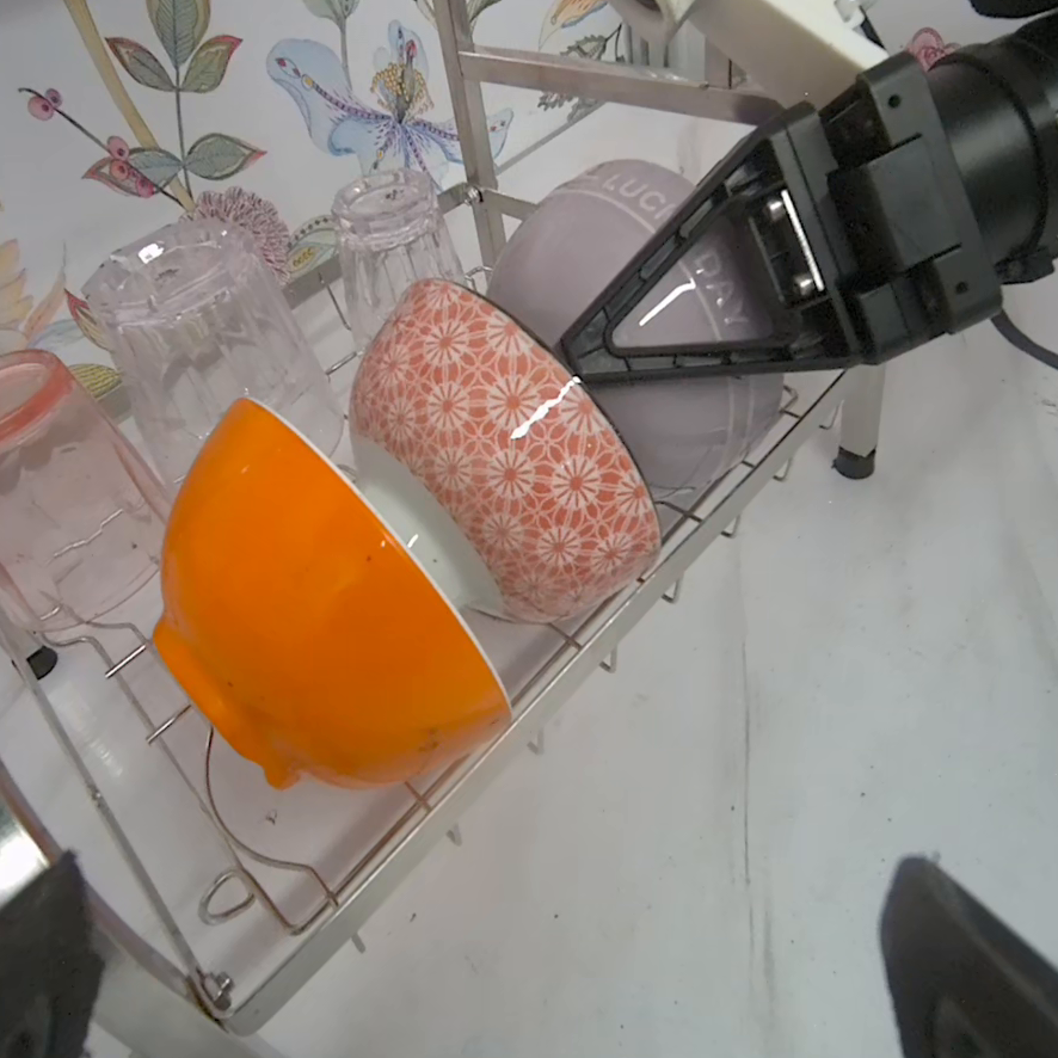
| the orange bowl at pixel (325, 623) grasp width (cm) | 6.8 |
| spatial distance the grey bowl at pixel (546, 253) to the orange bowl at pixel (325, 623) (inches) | 5.3 |
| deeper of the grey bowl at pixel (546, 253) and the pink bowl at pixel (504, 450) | grey bowl |
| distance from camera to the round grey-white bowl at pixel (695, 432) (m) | 0.258 |
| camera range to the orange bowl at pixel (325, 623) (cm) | 20.1 |
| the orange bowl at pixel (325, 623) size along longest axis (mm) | 100 |
